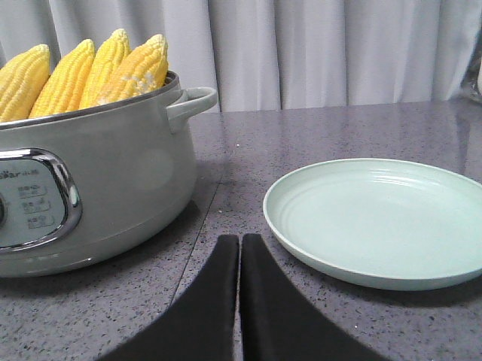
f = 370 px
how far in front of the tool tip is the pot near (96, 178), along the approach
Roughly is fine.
That'd be 15 centimeters.
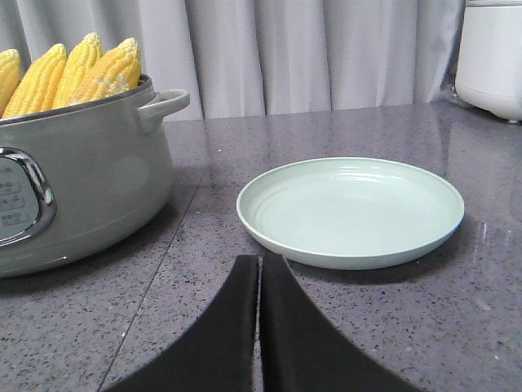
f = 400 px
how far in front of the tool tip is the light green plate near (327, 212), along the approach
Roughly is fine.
That'd be 25 centimeters.
